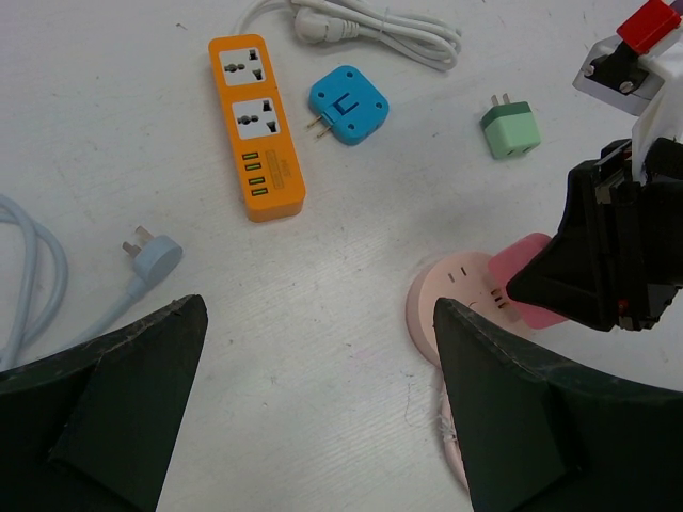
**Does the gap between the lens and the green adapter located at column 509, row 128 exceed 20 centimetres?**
yes

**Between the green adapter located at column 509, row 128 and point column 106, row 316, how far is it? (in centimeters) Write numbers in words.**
thirty-eight centimetres

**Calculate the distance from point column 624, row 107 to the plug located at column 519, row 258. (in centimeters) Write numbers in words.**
twelve centimetres

